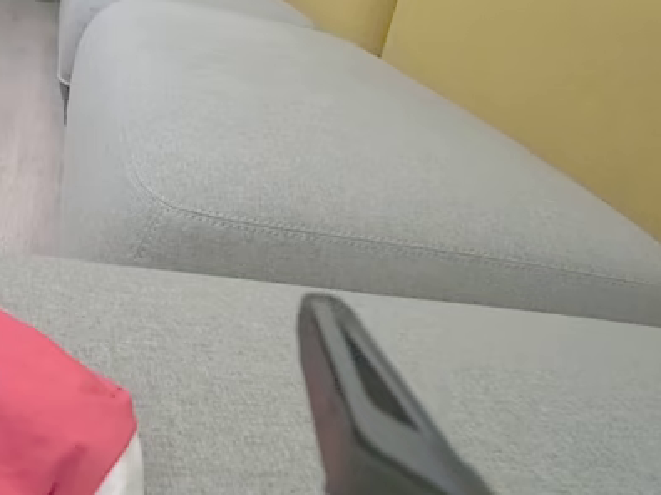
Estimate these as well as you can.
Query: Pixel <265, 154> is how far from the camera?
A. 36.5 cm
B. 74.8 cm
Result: B
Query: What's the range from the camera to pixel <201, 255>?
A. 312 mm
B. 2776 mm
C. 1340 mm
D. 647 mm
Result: D
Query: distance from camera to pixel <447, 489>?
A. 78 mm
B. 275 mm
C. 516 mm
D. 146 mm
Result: A
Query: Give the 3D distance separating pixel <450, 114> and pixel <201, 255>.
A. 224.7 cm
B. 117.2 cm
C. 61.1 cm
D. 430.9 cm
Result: C
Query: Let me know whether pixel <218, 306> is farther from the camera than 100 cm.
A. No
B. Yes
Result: A
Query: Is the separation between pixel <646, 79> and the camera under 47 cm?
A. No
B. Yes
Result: A
